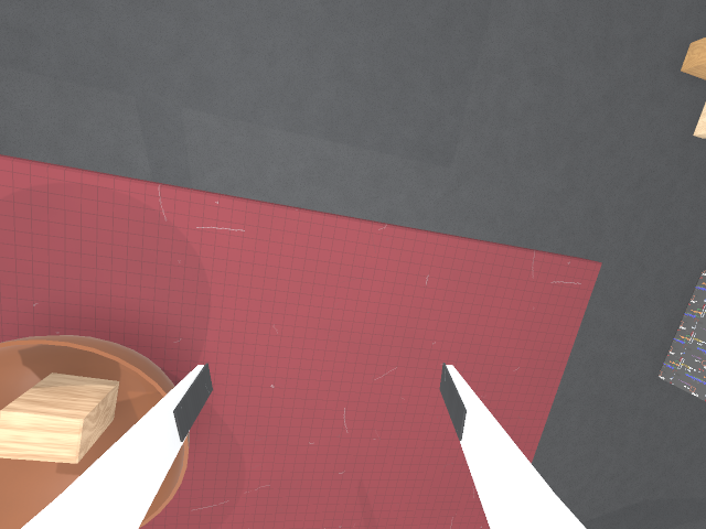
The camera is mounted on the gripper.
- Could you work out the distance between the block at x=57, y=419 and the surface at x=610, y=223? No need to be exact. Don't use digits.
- one hundred fifty-four centimetres
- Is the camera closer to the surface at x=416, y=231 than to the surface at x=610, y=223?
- yes
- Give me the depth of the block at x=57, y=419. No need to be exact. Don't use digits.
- twenty-two centimetres
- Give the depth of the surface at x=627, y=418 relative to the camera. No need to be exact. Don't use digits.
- one hundred forty-one centimetres
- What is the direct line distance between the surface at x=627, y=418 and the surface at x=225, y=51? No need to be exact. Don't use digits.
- two hundred fourteen centimetres
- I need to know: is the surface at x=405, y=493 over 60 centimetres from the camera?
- no
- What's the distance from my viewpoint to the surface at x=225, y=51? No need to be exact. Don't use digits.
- eighty-three centimetres
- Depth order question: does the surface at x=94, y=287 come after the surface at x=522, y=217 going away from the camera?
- no
